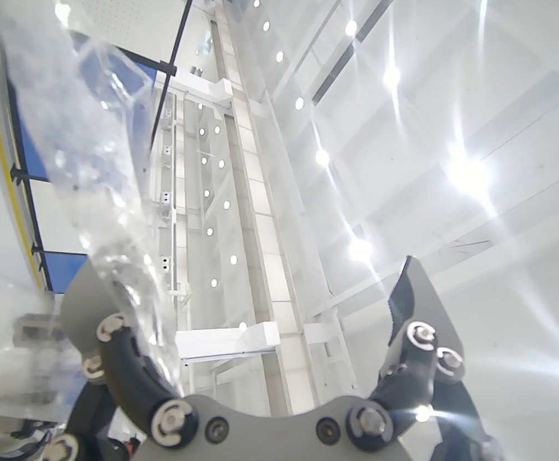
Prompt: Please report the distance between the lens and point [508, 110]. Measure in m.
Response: approximately 5.00 m

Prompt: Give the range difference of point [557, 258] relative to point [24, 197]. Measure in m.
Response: approximately 1.55 m

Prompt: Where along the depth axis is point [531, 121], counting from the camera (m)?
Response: approximately 4.69 m

